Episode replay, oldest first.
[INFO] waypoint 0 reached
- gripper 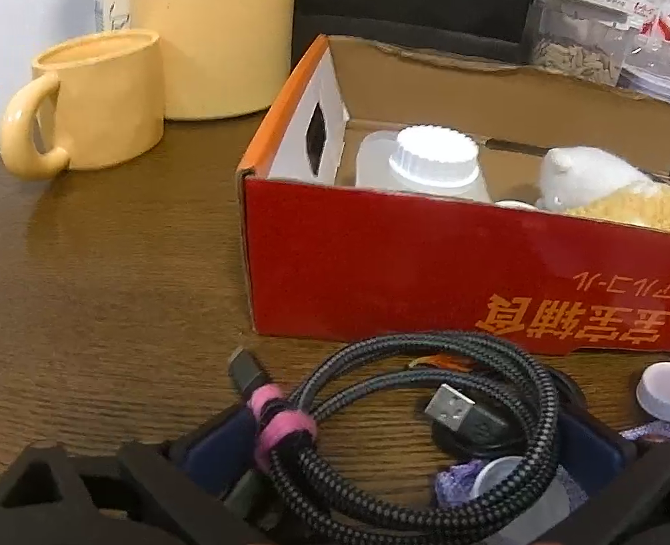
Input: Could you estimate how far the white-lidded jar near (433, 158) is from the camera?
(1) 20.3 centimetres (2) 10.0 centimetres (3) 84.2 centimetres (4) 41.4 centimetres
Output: 1
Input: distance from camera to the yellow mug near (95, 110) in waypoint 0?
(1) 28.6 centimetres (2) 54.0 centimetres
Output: 1
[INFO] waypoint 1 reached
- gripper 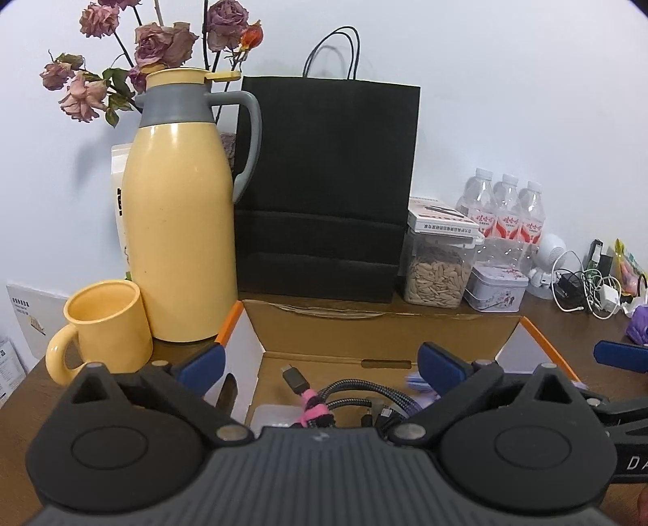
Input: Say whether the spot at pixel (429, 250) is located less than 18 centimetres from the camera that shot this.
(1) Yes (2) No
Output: 2
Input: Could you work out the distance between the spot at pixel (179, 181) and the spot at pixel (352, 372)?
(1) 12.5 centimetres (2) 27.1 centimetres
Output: 2
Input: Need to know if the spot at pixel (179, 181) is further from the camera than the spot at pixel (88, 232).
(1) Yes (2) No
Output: 2
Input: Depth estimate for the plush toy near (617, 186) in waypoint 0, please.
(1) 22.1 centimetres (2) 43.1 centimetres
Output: 1
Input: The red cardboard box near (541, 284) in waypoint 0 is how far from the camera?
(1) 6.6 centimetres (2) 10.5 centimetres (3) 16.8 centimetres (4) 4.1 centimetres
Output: 3
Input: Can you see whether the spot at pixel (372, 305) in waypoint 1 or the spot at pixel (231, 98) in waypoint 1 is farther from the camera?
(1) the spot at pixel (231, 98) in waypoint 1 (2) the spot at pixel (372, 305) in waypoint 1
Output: 2
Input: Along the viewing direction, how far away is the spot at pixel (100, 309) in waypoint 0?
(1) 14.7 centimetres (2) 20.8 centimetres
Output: 2
